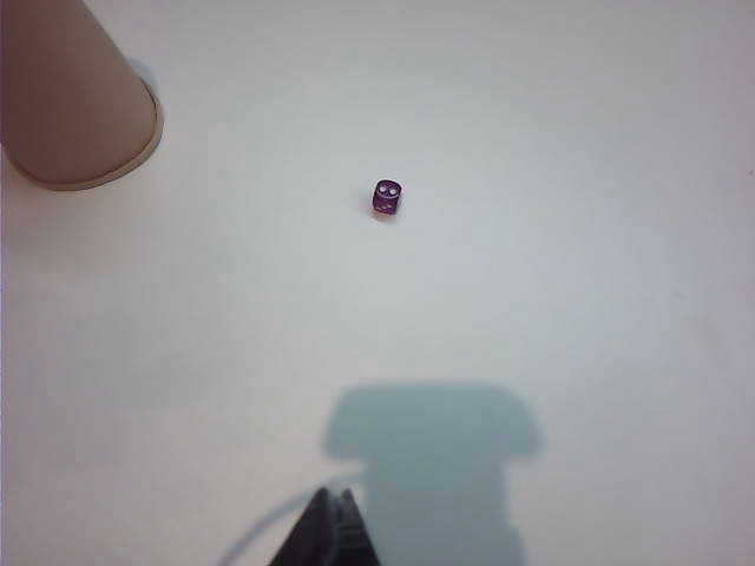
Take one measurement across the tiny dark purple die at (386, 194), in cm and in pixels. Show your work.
Actual size: about 1.5 cm
Edge pixels: (383, 212), (390, 181)
Size in the image = sqrt((390 - 383)^2 + (212 - 181)^2) = 32 px
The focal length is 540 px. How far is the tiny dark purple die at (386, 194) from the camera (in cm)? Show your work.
Distance = focal length * actual size / size in the image = 540 * 1.5 / 32 = 25.3 cm
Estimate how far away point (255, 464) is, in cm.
21.9
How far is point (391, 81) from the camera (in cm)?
29.0
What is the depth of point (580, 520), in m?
0.22
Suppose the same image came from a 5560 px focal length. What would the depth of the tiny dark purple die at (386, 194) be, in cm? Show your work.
Distance = focal length * actual size / size in the image = 5560 * 1.5 / 32 = 260.6 cm
